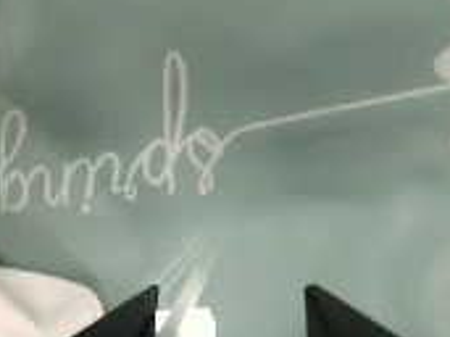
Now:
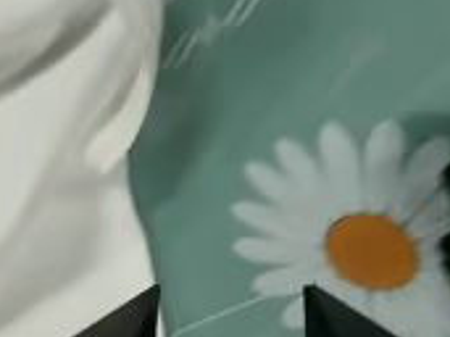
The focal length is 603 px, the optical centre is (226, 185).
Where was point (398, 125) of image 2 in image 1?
out of view
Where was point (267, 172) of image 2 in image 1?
out of view
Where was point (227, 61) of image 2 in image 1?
out of view
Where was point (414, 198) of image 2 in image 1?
out of view
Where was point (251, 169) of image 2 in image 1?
out of view
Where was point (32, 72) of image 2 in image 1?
out of view
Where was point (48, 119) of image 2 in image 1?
out of view
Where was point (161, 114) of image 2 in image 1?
out of view
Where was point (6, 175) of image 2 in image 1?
out of view
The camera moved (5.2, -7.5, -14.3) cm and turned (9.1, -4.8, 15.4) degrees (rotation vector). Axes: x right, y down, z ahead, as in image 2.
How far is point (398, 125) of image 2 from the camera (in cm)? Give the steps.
In image 1: out of view, so can't triangulate
Depth by eye: about 25.8 cm
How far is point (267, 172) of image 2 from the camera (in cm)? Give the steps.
In image 1: out of view, so can't triangulate
Depth by eye: about 28.2 cm
